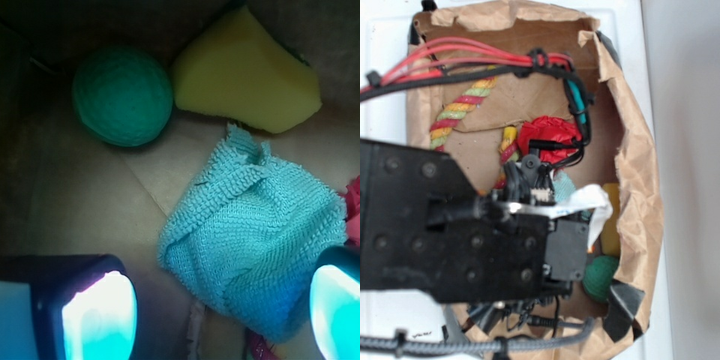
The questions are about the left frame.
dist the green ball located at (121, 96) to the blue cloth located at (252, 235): 7 centimetres.
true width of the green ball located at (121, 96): 4 centimetres.
